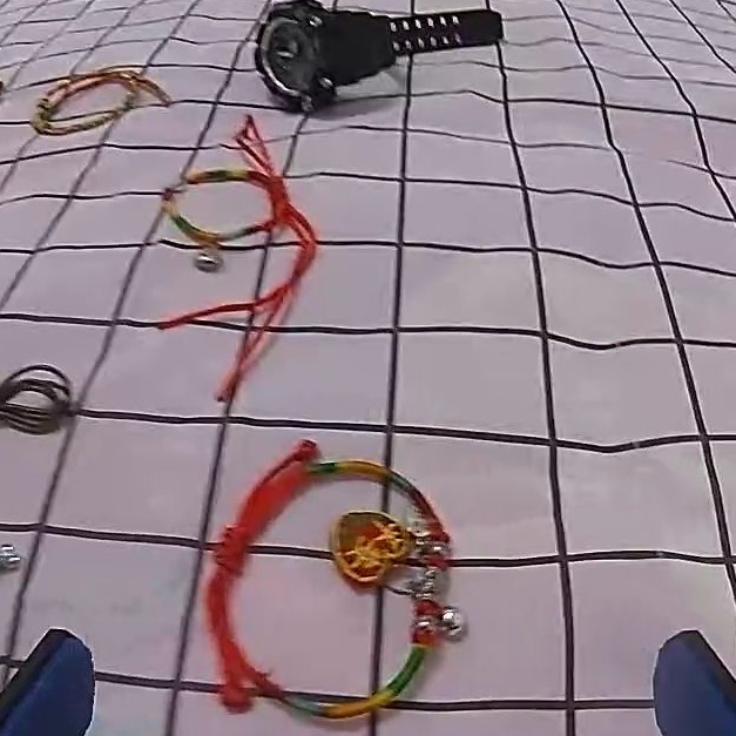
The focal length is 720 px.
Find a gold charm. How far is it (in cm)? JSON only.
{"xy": [370, 546], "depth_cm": 18.1}
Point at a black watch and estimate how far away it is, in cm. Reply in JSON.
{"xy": [311, 47], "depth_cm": 28.5}
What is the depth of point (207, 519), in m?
0.190
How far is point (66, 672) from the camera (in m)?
0.098
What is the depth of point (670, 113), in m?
0.305
